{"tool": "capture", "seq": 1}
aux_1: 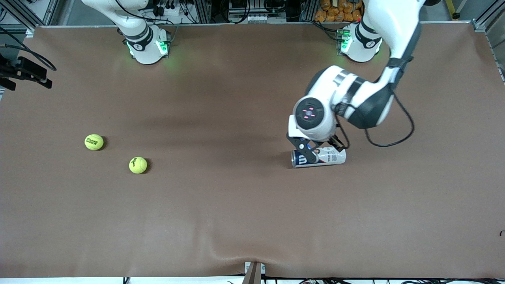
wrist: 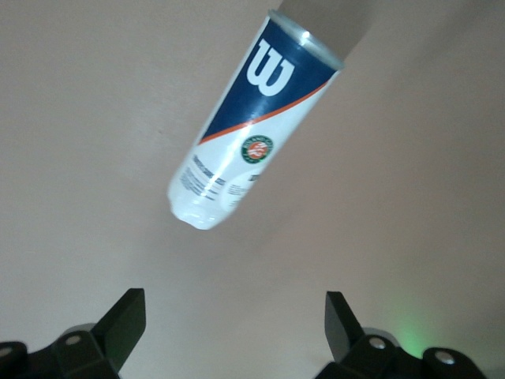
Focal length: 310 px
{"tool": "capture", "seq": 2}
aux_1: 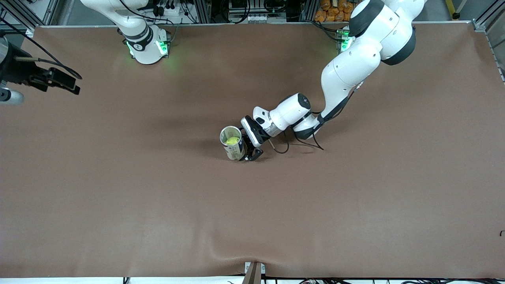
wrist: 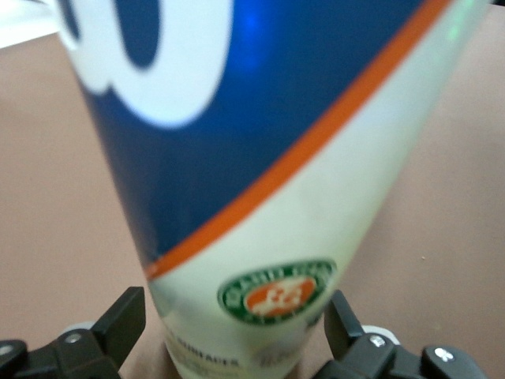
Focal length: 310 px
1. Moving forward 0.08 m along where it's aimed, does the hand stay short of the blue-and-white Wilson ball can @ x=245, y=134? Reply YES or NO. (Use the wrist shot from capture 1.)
YES
